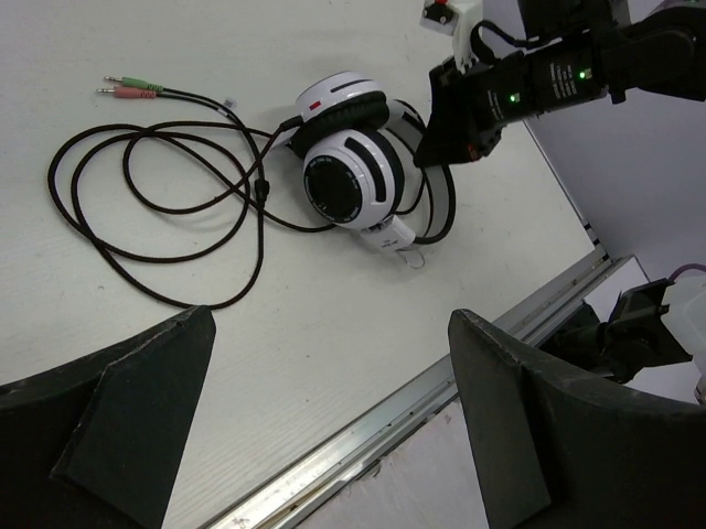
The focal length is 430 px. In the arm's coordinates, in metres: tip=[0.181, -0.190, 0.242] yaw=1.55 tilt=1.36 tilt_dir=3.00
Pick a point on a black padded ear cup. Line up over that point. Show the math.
Black padded ear cup: at (366, 110)
Where the gripper would land: (190, 399)
Offset right in the picture ≈ 0.092 m
Offset up in the picture ≈ 0.242 m
Picture right, in the arm's axes = (cos(yaw), sin(yaw)) = (cos(1.55), sin(1.55)) = (0.021, 1.000)
Picture up, in the arm's axes = (-sin(yaw), cos(yaw)) = (-1.000, 0.021)
Move = offset right · picture right + offset up · picture up = 0.092 · (0.021, 1.000) + 0.242 · (-1.000, 0.021) = (-0.240, 0.097) m
New position = tip + move = (0.181, -0.190) + (-0.240, 0.097) = (-0.059, -0.093) m
Length of the move = √((-0.240)² + 0.097²) = 0.259 m
Lined up before the move (within 0.02 m)? 0.259 ≥ 0.02, so no
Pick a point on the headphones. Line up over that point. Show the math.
Headphones: at (354, 173)
Where the gripper would land: (190, 399)
Offset right in the picture ≈ 0.087 m
Offset up in the picture ≈ 0.180 m
Picture right, in the arm's axes = (cos(yaw), sin(yaw)) = (cos(1.55), sin(1.55)) = (0.021, 1.000)
Picture up, in the arm's axes = (-sin(yaw), cos(yaw)) = (-1.000, 0.021)
Move = offset right · picture right + offset up · picture up = 0.087 · (0.021, 1.000) + 0.180 · (-1.000, 0.021) = (-0.178, 0.091) m
New position = tip + move = (0.181, -0.190) + (-0.178, 0.091) = (0.003, -0.099) m
Length of the move = √((-0.178)² + 0.091²) = 0.200 m
Lined up before the move (within 0.02 m)? 0.200 ≥ 0.02, so no
